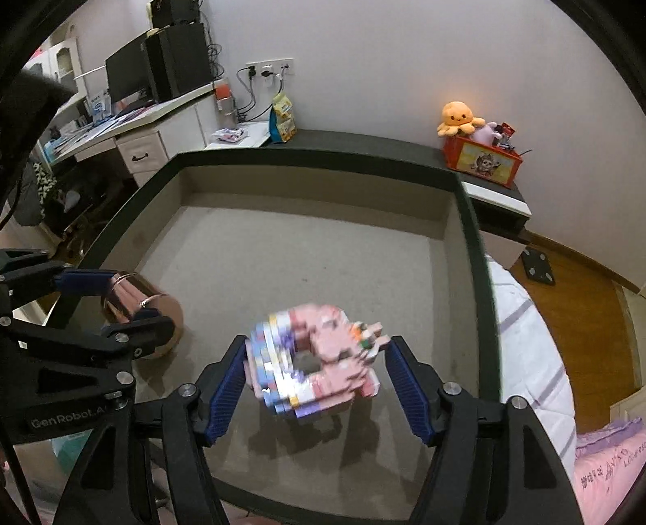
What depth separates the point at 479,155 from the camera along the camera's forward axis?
78.2 cm

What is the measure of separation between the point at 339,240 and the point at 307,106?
1.09m

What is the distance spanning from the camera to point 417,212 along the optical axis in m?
0.20

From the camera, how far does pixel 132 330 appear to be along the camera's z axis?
0.288ft

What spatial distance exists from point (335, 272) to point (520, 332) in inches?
5.97

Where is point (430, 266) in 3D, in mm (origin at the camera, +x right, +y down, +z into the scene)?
(82, 2, 178)

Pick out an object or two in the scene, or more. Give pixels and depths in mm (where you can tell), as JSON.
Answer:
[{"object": "white desk", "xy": [159, 133], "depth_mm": 697}, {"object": "red toy box", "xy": [481, 161], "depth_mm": 798}, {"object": "tray", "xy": [471, 226], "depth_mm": 139}, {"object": "canister", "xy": [139, 308], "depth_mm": 109}, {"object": "white striped cloth", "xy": [530, 365]}]

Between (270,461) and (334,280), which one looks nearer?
(270,461)

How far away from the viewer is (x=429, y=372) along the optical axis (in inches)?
3.08

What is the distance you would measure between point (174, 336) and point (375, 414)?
0.13m

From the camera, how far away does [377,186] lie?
0.20 m

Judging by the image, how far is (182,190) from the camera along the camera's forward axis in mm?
231

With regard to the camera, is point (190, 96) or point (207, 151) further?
point (190, 96)

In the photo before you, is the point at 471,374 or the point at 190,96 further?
the point at 190,96

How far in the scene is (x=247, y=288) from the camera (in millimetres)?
169

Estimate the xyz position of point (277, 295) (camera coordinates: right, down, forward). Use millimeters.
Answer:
(-31, 22, 166)

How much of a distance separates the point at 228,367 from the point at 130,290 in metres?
0.09

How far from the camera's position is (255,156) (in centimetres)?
20.4
